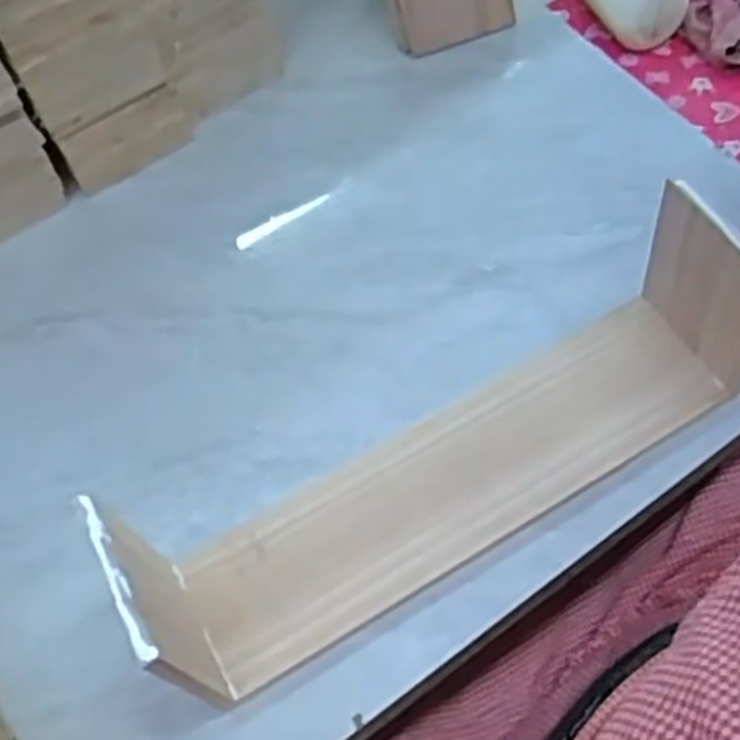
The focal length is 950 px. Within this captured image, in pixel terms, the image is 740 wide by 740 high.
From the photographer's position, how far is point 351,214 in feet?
2.165

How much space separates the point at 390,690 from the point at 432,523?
9.0cm

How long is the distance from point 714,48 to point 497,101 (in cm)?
17.9

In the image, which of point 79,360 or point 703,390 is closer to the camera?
point 703,390

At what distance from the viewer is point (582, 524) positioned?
20.67 inches

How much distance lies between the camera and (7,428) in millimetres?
602

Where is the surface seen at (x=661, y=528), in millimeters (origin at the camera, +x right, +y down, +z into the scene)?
(200, 108, 629)

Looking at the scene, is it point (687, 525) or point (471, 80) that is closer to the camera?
point (687, 525)

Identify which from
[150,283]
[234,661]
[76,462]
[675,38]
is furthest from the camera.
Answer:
[675,38]

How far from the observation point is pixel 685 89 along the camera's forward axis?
2.289ft

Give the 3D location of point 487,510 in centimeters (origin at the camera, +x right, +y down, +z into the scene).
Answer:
(6.7, 7.9, 52.9)

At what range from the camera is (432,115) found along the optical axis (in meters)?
0.695

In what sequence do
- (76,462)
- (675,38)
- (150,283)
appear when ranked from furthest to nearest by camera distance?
(675,38)
(150,283)
(76,462)

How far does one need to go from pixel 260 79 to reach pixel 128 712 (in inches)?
17.63

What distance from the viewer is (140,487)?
0.574 metres

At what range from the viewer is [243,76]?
0.709 metres

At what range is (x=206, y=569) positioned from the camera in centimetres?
53.0

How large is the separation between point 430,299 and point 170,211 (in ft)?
0.649

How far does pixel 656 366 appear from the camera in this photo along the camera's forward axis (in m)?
0.559

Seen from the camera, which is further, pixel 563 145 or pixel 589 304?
pixel 563 145

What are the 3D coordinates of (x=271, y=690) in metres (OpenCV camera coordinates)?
(-0.050, 0.166, 0.504)

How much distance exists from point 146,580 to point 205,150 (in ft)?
1.061

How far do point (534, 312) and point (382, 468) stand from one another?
14.6 centimetres
